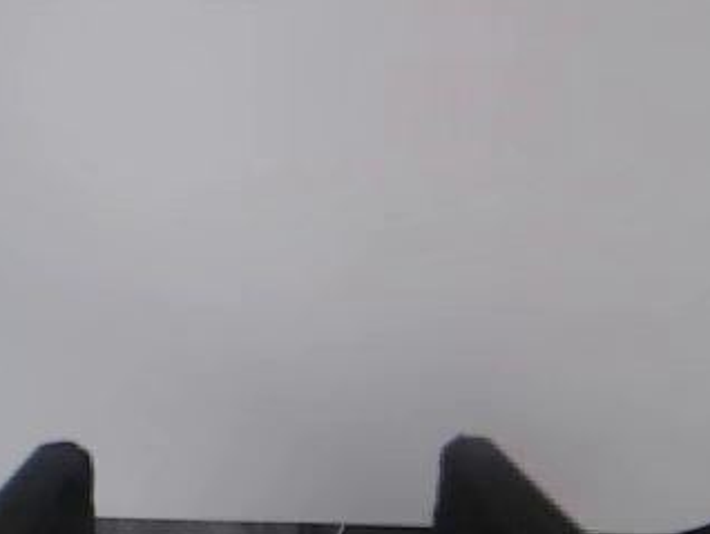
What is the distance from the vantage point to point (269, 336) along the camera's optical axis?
326mm

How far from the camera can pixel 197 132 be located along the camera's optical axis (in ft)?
1.060

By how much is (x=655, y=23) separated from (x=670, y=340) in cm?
9.3

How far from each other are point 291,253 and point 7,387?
0.093 meters

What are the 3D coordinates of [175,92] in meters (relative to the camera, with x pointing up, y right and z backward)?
(0.052, -0.053, -0.323)

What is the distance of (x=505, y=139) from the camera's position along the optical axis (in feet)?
1.081

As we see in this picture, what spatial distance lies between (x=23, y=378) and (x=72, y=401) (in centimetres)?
1.6

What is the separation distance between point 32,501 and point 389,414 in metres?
0.233

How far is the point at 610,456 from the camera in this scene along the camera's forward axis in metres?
0.332

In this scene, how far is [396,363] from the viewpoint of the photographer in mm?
328

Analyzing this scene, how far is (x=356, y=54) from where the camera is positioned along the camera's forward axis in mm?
326

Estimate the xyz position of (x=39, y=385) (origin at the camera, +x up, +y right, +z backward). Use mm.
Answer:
(-35, -94, -321)

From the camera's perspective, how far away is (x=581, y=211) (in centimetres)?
33.1

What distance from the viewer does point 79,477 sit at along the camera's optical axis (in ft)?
0.347

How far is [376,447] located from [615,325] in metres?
0.078

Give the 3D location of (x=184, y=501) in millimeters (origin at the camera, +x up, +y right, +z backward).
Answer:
(-69, -50, -324)

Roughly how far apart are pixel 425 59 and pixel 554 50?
0.038 m

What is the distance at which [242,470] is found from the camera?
1.067 ft
